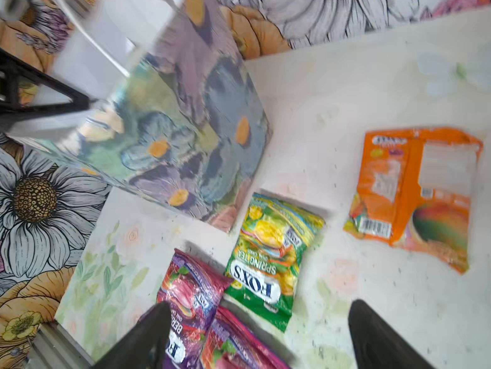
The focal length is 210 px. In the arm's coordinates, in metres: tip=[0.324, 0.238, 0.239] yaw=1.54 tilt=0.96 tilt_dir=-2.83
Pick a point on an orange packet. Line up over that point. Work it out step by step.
Orange packet: pixel (418, 194)
Where the gripper would land: (335, 297)
Gap right in the picture ≈ 0.115 m
Gap up in the picture ≈ 0.107 m
Picture right, in the arm's axes = (cos(yaw), sin(yaw)) = (cos(1.54), sin(1.54)) = (0.031, 1.000)
Picture up, in the arm's axes = (-sin(yaw), cos(yaw)) = (-1.000, 0.031)
Move = gap right · picture right + gap up · picture up = 0.115 · (0.031, 1.000) + 0.107 · (-1.000, 0.031) = (-0.103, 0.118) m
New position = tip + move = (0.324, 0.238) + (-0.103, 0.118) = (0.221, 0.356) m
Distance to move = √((-0.103)² + 0.118²) = 0.157 m
Lined up before moving (within 0.02 m)? 0.157 ≥ 0.02, so no
